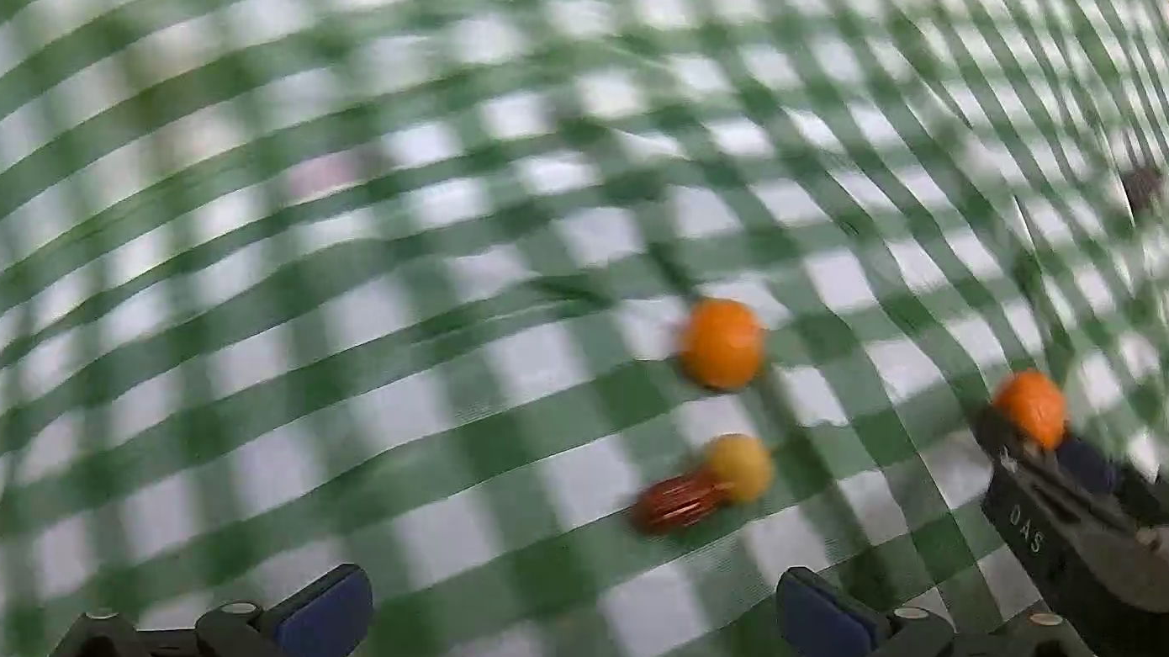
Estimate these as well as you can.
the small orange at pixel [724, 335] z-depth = 25.7 cm
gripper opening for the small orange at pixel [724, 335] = 3.5 cm
